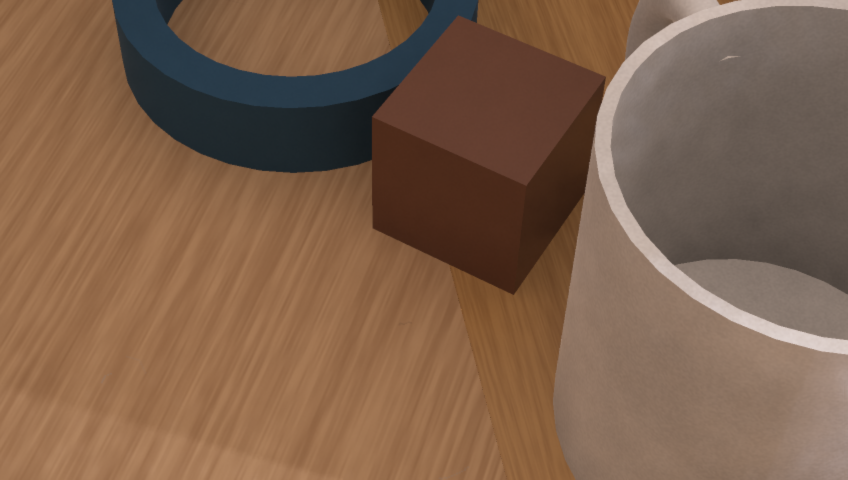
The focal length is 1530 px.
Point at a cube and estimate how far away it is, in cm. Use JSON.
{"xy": [483, 152], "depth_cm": 34.7}
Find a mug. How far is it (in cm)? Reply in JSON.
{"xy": [734, 222], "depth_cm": 36.5}
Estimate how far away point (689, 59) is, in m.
0.31
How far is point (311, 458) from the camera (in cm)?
34.2
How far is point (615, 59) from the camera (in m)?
0.42
